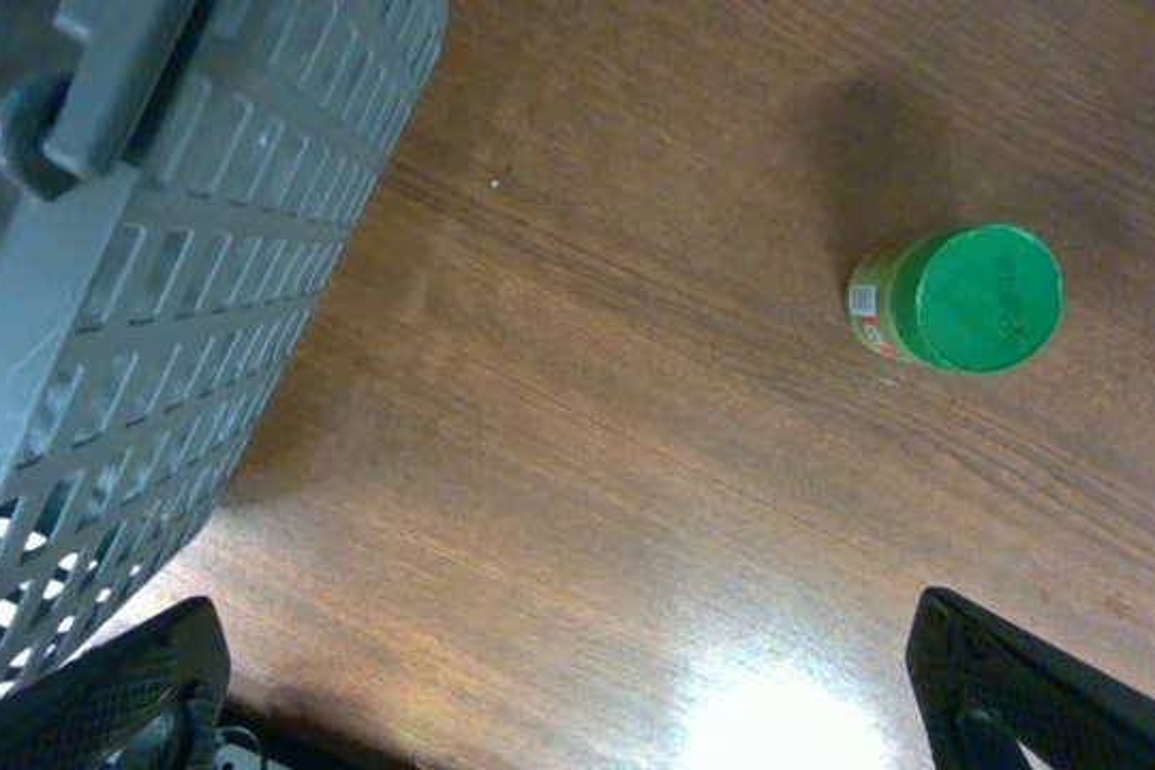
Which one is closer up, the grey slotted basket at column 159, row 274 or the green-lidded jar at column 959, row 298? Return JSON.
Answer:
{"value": "grey slotted basket"}
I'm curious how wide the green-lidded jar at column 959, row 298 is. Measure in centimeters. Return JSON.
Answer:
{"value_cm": 6}
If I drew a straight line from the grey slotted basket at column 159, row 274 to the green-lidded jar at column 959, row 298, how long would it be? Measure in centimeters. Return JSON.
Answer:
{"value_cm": 30}
